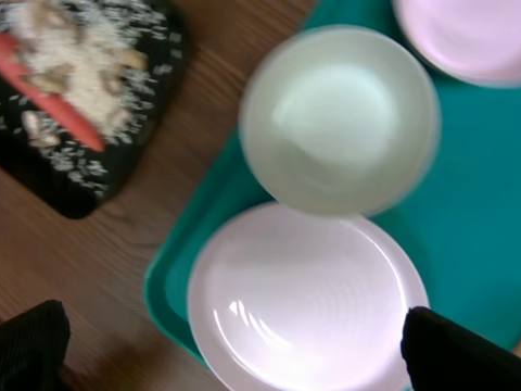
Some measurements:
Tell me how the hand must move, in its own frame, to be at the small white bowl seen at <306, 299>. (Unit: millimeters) 58 mm to the right, 133 mm down, 154 mm forward
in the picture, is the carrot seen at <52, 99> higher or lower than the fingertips higher
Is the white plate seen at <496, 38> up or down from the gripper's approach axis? up
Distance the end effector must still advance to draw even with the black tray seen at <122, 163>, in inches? 8.6 in
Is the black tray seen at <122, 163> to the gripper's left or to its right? left
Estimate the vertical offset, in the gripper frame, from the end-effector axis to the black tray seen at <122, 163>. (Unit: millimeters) 38 mm down
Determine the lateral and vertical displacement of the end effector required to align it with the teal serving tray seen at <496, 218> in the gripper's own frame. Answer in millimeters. 188 mm to the right, 53 mm down
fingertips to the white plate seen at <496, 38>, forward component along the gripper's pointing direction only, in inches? 7.2 in
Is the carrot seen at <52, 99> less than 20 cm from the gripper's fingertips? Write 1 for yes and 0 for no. 0
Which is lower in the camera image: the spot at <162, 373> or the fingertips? the spot at <162, 373>
